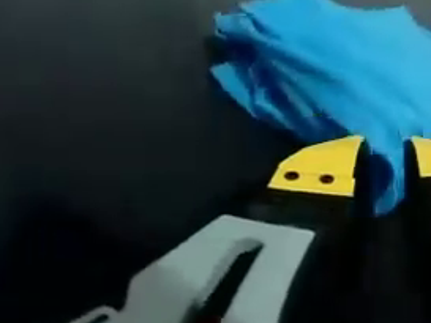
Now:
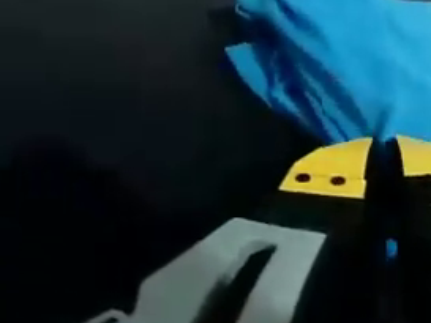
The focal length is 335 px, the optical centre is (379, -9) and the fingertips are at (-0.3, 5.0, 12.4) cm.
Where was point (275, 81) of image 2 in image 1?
[256, 90]
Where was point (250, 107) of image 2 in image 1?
[239, 121]
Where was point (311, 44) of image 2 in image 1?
[288, 58]
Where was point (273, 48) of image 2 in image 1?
[252, 62]
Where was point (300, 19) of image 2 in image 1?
[274, 36]
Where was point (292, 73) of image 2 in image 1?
[273, 83]
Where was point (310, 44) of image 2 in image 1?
[287, 58]
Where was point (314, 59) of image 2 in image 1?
[293, 70]
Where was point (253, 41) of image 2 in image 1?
[233, 60]
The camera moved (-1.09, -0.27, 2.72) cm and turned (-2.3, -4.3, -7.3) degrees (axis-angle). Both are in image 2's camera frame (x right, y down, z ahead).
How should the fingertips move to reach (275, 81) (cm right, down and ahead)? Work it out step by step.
Match in image 1: (256, 90)
Lens distortion: too large to triangulate
Depth by eye: about 15.7 cm
Right of the camera: about -5.2 cm
Down from the camera: about 4.5 cm
From the fingertips = (right, down, depth) - fingertips = (-5.2, 4.5, 15.7) - (-0.3, 5.0, 12.4) = (-4.9, -0.5, 3.3) cm
If I closed now, would that point be between the fingertips? no
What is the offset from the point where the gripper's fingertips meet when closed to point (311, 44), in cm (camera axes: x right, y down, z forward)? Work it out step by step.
Match in image 1: (288, 58)
Lens distortion: too large to triangulate
Depth by eye: about 16.2 cm
Right of the camera = (x - centre x) * depth / focal length = (311 - 379) * 16.2 / 335 = -3.3 cm
Down from the camera = (y - centre y) * depth / focal length = (44 - (-9)) * 16.2 / 335 = 2.6 cm
From the fingertips = (right, down, depth) - fingertips = (-3.3, 2.6, 16.2) - (-0.3, 5.0, 12.4) = (-3.0, -2.4, 3.8) cm
If I closed now, would that point be between the fingertips? no
